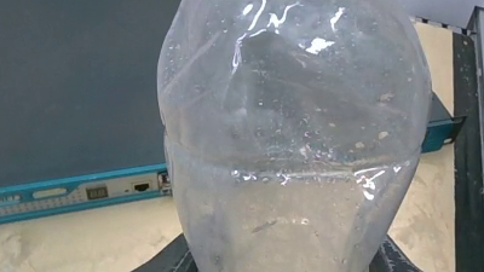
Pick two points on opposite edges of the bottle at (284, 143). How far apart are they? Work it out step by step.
Actual span: about 4.9 cm
Endpoints: (166, 143), (420, 143)
Span in pixels = 420 - 166 = 254 px
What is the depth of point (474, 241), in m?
0.49
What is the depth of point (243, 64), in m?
0.09
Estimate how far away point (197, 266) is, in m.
0.11
